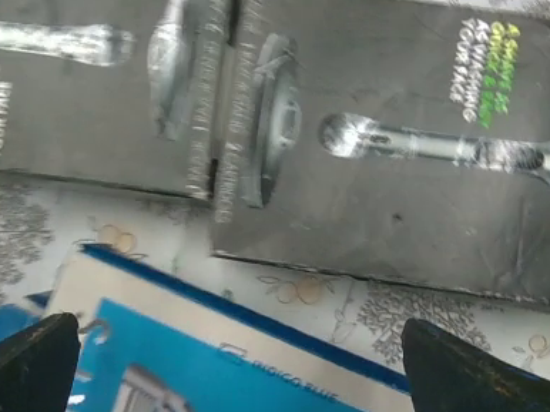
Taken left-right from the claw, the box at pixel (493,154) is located 8.6cm right.
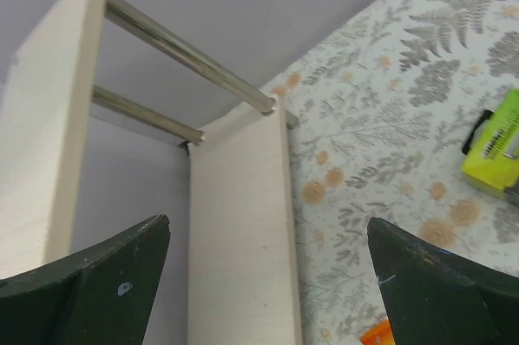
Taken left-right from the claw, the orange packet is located 12.6cm right.
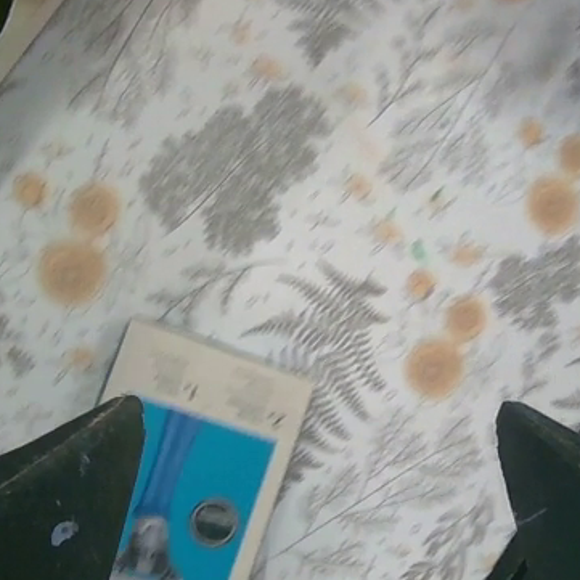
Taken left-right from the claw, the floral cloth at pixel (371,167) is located 3.1cm right.
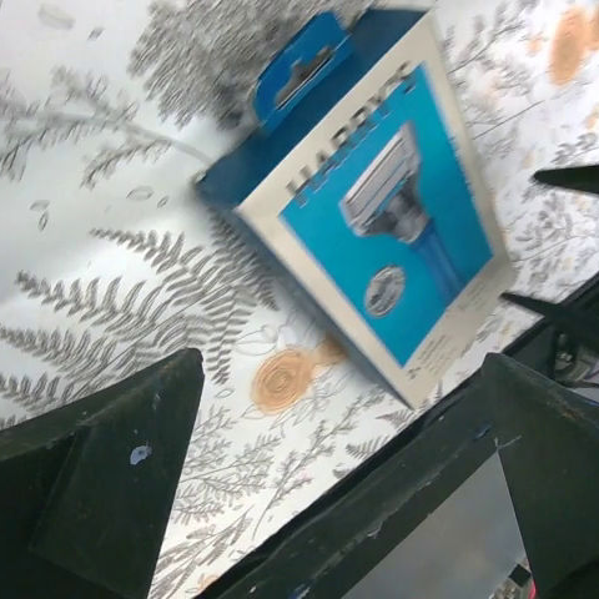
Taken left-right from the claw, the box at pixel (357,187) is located 0.6cm right.
